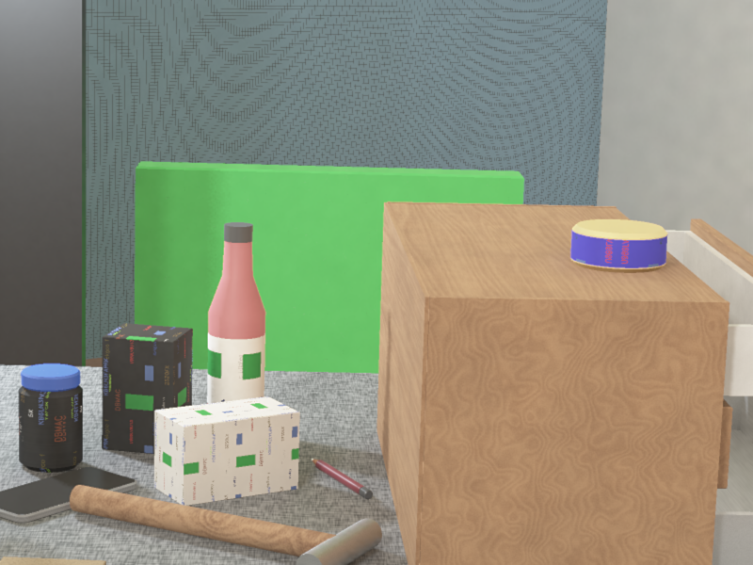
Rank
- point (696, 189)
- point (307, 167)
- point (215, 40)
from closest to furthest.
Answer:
point (307, 167)
point (215, 40)
point (696, 189)

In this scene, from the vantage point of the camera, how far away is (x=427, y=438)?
155.7 cm

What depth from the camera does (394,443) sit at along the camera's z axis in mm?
1819

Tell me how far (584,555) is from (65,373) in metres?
0.581

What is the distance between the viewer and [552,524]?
62.14 inches

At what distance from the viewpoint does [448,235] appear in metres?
1.828

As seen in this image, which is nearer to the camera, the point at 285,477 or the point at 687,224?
the point at 285,477

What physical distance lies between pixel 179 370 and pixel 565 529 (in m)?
0.533

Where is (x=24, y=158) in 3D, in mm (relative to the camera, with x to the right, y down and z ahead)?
(-566, -199, 3045)

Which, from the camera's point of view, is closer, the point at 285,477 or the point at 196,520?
the point at 196,520

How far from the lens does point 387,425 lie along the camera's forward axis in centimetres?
191.9

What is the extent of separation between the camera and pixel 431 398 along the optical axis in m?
1.550

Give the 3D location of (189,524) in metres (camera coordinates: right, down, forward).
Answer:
(-0.167, 0.216, 1.694)

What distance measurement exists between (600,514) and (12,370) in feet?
3.096

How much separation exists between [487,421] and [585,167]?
13.639 feet

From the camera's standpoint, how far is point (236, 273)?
1.971 meters

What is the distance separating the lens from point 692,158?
17.472 ft

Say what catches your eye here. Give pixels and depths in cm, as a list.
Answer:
- jar (50,418): 186.5 cm
- phone (56,493): 178.9 cm
